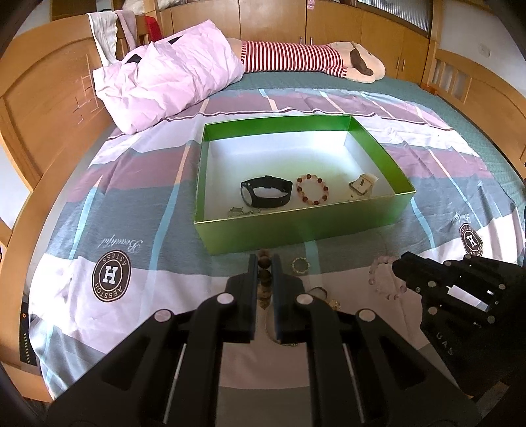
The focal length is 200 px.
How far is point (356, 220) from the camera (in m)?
0.227
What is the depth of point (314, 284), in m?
0.212
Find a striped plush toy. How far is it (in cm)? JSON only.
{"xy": [346, 59], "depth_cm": 73.9}
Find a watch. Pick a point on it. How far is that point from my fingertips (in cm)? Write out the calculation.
Where the fingertips would meet: at (262, 261), depth ≈ 13.1 cm
Watch: at (267, 181), depth ≈ 29.7 cm
Forward = object depth − fingertip depth = 29.7 − 13.1 = 16.6 cm
Right of the fingertips ≈ 0.7 cm
Down from the fingertips ≈ -7.5 cm
Distance = √(forward² + right² + down²) = √(16.6² + 0.7² + (-7.5)²) = 18.2 cm
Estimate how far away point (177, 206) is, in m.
0.287
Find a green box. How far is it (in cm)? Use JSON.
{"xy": [309, 223], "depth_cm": 21.3}
